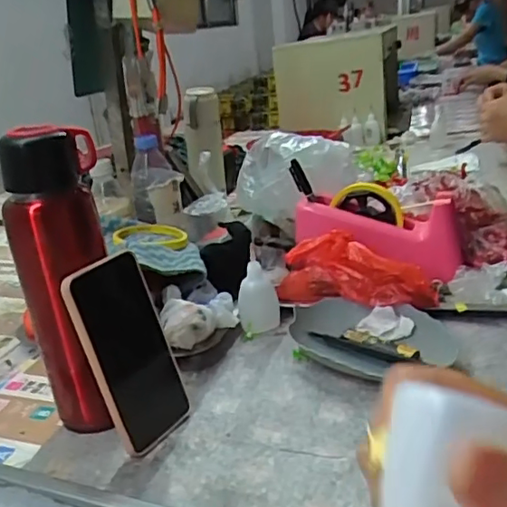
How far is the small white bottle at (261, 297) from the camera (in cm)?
64.3
